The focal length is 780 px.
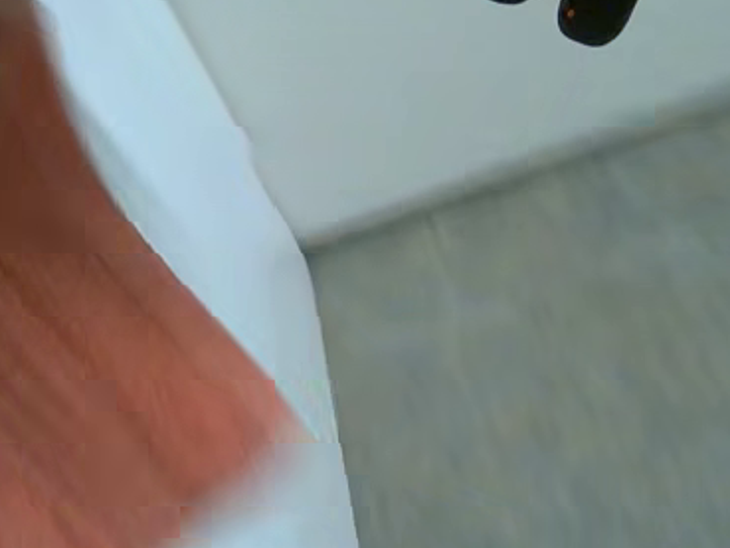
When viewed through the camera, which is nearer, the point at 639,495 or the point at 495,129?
the point at 639,495

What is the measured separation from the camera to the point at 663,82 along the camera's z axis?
2.538 feet

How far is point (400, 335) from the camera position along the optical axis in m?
0.76

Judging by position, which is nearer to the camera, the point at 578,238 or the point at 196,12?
the point at 196,12

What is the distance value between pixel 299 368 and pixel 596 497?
0.24 meters

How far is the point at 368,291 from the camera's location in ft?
2.64

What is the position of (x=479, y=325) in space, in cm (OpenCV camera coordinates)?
(10.4, 4.6, 74.4)

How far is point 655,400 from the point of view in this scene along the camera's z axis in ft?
2.15

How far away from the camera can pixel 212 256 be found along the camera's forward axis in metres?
0.53

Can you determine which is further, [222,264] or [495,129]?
[495,129]

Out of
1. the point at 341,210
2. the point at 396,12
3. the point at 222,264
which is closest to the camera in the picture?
the point at 222,264

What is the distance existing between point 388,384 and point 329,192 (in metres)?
0.20

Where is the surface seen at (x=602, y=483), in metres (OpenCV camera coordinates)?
(0.177, 0.157, 0.627)

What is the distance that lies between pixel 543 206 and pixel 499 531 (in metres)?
0.33

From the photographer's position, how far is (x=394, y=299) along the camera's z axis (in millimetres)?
790

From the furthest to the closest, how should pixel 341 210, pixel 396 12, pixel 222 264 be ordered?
1. pixel 341 210
2. pixel 396 12
3. pixel 222 264

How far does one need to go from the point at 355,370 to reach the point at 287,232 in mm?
156

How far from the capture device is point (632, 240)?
75.0 cm

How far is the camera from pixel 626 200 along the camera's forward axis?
30.65 inches

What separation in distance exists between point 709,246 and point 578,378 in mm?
171

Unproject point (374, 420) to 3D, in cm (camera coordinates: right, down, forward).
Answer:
(0.7, 13.0, 71.5)

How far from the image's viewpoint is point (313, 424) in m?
0.64

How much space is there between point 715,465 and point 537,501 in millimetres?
129
